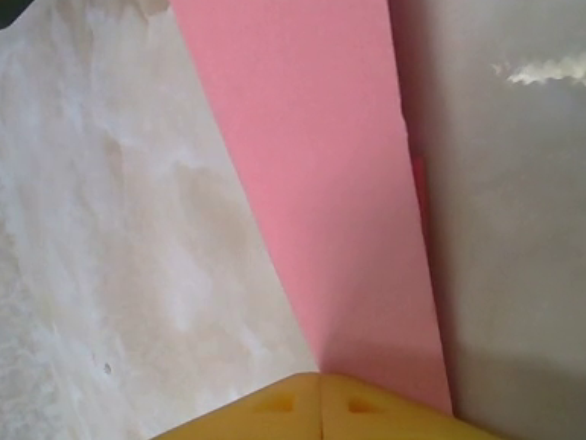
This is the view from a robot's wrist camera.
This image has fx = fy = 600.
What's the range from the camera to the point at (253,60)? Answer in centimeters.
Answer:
8.9
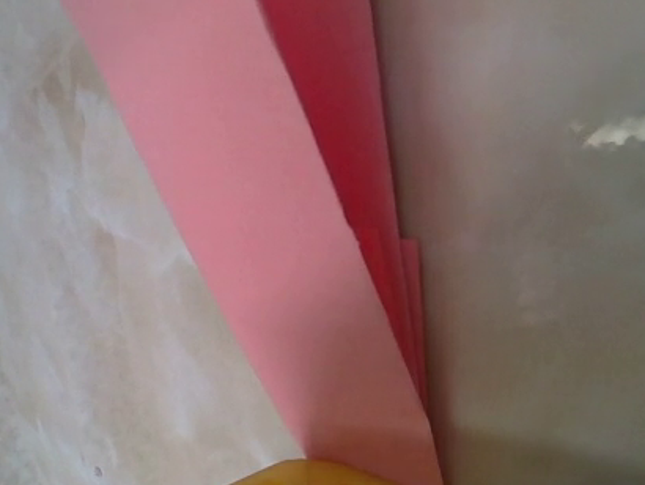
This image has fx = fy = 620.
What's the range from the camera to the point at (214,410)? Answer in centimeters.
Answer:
11.4
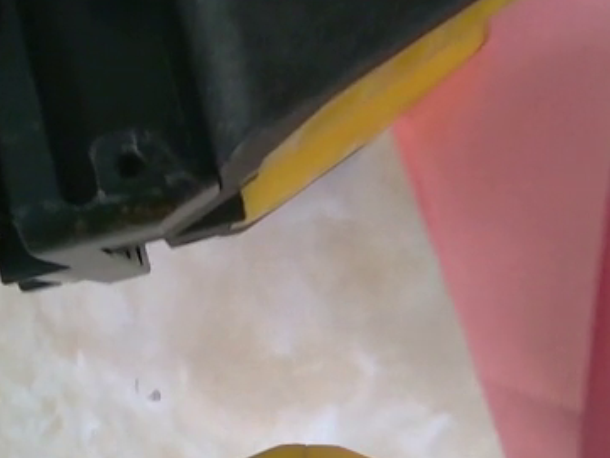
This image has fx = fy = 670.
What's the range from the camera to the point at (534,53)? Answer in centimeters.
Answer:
12.9
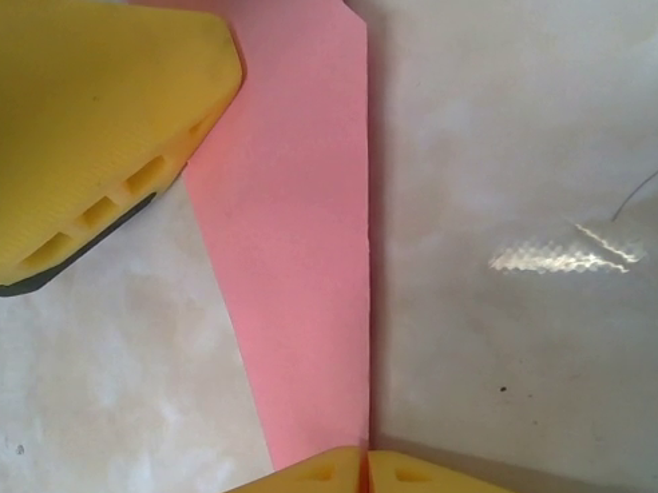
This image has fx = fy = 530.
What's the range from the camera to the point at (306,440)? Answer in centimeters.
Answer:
10.1
